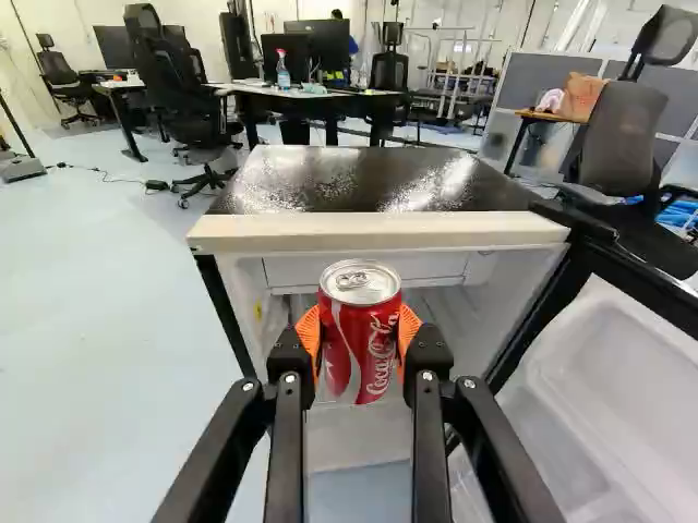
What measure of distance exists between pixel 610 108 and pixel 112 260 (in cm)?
256.7

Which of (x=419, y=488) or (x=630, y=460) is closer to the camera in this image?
(x=419, y=488)

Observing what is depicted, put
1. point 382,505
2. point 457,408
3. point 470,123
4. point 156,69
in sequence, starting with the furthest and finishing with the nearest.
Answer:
point 470,123, point 156,69, point 382,505, point 457,408

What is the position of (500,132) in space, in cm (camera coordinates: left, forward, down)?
(-162.4, 300.2, -163.7)

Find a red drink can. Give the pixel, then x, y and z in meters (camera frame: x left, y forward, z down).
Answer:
(358, 350), at (0.001, 0.180, 0.053)

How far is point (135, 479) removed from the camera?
0.715 m

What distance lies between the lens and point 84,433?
2.606ft

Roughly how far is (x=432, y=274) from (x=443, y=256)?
0.129 feet

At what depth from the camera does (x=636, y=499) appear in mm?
232

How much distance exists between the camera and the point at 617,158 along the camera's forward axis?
1.096 m

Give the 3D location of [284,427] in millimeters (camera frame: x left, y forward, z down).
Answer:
(30, 103, 61)

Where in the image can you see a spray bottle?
(281, 72)

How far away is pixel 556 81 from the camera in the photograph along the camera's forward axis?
8.141ft

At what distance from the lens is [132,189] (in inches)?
90.73

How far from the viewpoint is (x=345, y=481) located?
0.743 metres

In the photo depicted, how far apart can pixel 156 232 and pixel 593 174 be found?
2.479 m

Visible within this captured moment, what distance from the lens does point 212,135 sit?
1.763 m

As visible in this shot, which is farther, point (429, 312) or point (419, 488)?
point (429, 312)

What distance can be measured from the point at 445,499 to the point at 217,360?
1.151m

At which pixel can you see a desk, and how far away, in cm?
[311, 95], 155.4 cm

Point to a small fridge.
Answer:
(383, 231)
